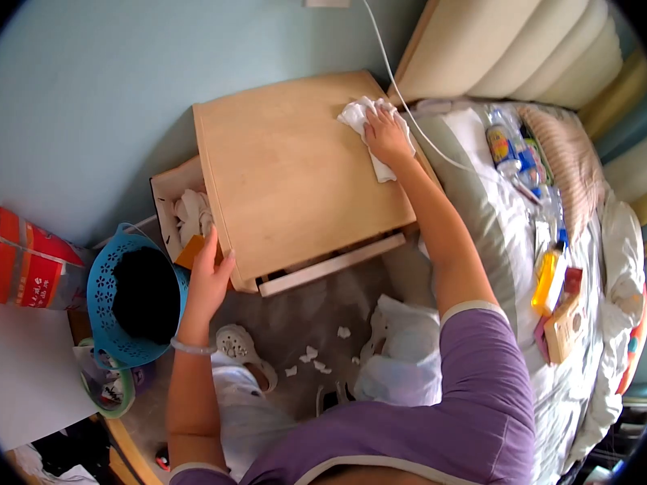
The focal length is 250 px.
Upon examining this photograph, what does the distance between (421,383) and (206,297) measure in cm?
37.2

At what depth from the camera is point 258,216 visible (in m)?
0.39

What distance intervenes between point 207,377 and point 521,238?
62.4 centimetres

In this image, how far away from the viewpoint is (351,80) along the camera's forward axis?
48.3cm

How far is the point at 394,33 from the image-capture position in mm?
389

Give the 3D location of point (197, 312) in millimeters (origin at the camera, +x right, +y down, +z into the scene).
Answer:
(-163, 92, 285)

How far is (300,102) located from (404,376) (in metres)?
0.56

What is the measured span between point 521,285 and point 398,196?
0.33 meters

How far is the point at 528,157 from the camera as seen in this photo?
0.42 m

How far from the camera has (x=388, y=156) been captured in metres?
0.41

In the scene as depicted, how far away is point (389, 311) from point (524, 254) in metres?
0.34

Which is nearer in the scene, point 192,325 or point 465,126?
point 192,325

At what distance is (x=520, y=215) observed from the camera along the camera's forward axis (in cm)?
42.1

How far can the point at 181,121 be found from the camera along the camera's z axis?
1.466 feet

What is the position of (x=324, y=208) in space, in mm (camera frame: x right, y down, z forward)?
(2, -55, 401)

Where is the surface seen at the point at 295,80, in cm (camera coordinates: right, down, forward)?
(-5.9, -35.2, 45.6)

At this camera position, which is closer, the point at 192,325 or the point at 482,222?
the point at 192,325

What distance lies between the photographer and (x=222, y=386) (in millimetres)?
353

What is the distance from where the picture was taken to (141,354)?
51.5cm

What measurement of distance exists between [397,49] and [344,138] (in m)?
0.26

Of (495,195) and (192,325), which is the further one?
(495,195)
